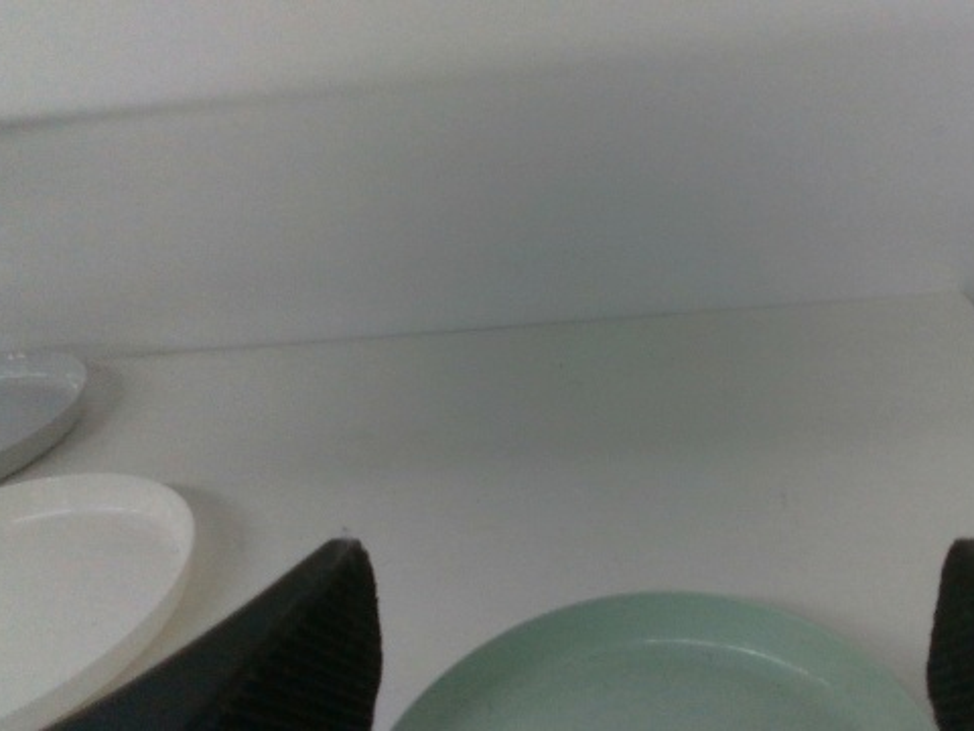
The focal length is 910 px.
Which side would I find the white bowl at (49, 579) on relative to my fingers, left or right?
Left
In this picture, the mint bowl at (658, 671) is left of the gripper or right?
Right
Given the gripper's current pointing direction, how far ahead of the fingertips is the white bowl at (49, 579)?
About 10.6 inches
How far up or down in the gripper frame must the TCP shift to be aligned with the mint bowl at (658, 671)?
6.0 inches down
